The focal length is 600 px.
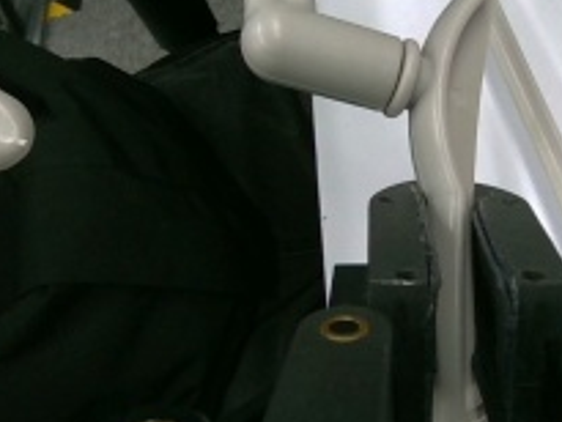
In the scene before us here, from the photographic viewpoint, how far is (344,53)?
0.277 ft

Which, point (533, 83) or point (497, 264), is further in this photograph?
point (533, 83)

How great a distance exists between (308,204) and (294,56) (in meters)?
0.313

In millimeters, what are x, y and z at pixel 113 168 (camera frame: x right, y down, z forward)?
(-85, -22, 330)

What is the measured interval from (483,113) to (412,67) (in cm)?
16.3

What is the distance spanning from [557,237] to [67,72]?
28.5 centimetres

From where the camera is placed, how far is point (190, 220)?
1.122ft

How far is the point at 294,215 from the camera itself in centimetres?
39.7

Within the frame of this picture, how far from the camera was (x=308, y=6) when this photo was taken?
0.088 meters

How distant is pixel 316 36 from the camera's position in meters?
0.084

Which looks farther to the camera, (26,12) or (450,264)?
(26,12)

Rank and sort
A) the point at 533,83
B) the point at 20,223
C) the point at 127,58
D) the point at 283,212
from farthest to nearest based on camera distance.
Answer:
the point at 127,58
the point at 283,212
the point at 20,223
the point at 533,83

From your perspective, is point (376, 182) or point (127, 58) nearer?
point (376, 182)

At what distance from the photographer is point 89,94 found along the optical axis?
1.170 ft

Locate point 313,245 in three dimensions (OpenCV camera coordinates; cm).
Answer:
(2.3, 2.2, 39.4)

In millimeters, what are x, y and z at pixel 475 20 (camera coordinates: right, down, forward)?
(32, -31, 93)

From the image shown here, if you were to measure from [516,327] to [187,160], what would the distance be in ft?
1.015

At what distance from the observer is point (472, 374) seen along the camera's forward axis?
0.296ft

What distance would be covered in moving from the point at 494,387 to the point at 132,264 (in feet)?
0.843

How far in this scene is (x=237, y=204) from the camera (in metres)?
0.381

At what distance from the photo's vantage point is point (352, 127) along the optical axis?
0.260 meters

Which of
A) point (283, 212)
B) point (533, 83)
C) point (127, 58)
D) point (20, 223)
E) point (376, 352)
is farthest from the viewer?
point (127, 58)

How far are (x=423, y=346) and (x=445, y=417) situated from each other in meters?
0.023
